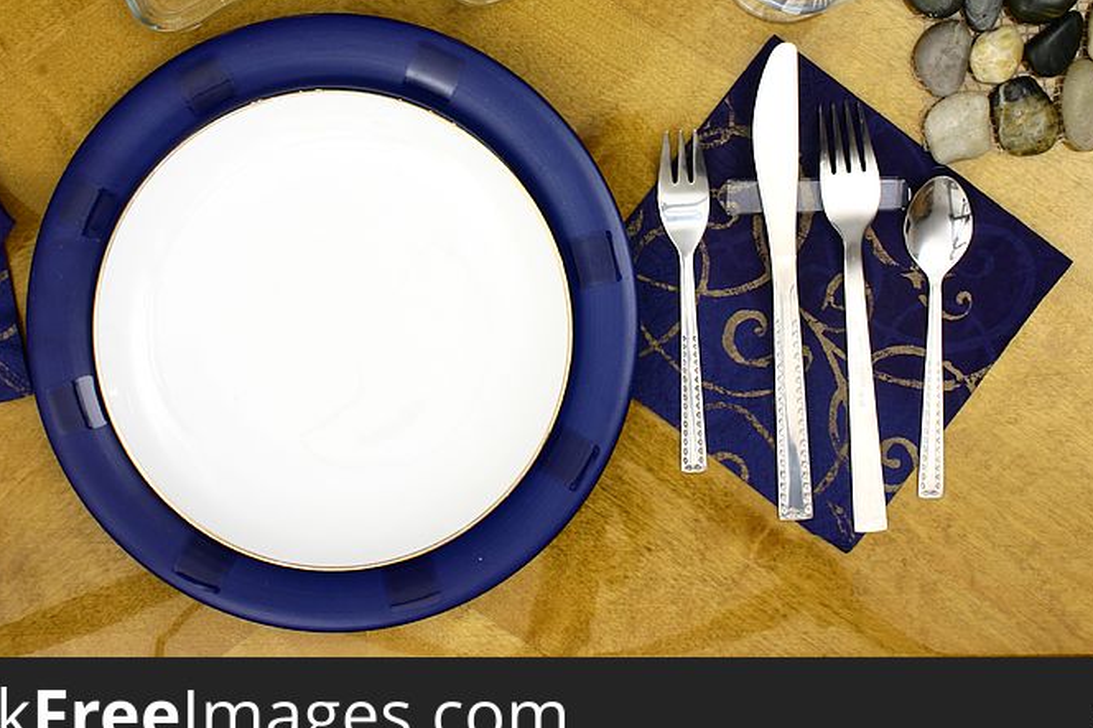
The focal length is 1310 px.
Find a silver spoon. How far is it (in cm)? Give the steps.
Location: (935, 261)
Opposite edges: (925, 494), (942, 175)
Apparent size = sqrt((942 - 925)**2 + (494 - 175)**2) = 319 px
Actual size ~ 15.7 cm
Distance from the camera = focal length * actual size / apparent size = 1310 * 15.7 / 319 = 64.5 cm
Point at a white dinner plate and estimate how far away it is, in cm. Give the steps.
Location: (333, 328)
Opposite edges: (221, 117), (445, 539)
Apparent size = sqrt((445 - 221)**2 + (539 - 117)**2) = 478 px
Actual size ~ 22.7 cm
Distance from the camera = focal length * actual size / apparent size = 1310 * 22.7 / 478 = 62.2 cm
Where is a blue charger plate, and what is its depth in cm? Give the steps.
Location: (382, 74)
Opposite edges: (318, 15), (353, 628)
Apparent size = sqrt((353 - 318)**2 + (628 - 15)**2) = 614 px
Actual size ~ 28.5 cm
Distance from the camera = focal length * actual size / apparent size = 1310 * 28.5 / 614 = 60.8 cm
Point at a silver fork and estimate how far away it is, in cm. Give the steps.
Location: (853, 223)
Opposite edges: (843, 107), (869, 529)
Apparent size = sqrt((869 - 843)**2 + (529 - 107)**2) = 423 px
Actual size ~ 20.6 cm
Distance from the camera = focal length * actual size / apparent size = 1310 * 20.6 / 423 = 63.8 cm
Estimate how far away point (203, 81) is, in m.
0.608
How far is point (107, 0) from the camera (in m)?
0.658
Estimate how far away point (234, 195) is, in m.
0.621
